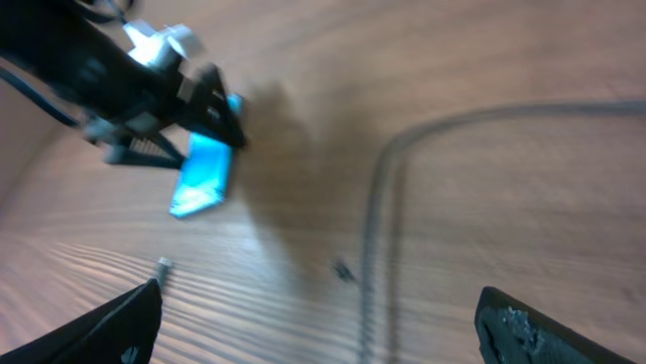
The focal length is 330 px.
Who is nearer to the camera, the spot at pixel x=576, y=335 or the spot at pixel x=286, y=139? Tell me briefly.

The nearer one is the spot at pixel x=576, y=335.

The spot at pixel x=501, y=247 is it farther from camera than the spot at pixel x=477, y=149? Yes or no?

No

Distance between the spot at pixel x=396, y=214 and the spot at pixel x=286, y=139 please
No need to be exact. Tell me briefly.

approx 14 cm

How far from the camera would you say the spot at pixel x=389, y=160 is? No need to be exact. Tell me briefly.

It's about 23 cm away.

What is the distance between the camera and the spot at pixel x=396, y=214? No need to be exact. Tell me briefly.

Maybe 21 cm.

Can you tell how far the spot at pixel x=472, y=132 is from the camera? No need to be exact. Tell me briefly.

It's roughly 21 cm from the lens.

